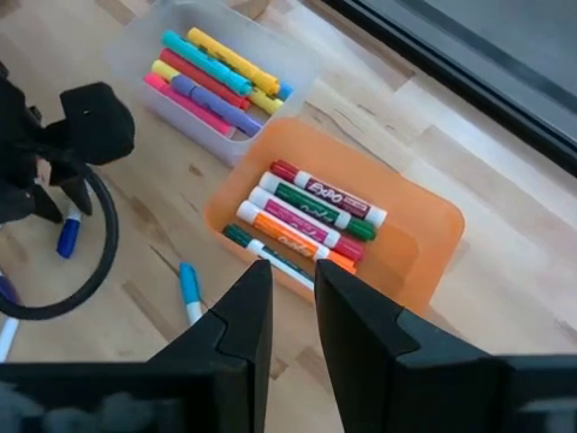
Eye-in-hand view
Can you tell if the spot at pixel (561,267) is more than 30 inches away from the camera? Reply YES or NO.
NO

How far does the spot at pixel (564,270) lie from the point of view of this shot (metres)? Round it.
0.38

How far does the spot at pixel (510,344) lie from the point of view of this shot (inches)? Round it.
14

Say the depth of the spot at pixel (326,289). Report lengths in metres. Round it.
0.09

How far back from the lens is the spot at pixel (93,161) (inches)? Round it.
11

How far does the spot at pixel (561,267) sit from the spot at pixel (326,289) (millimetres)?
383

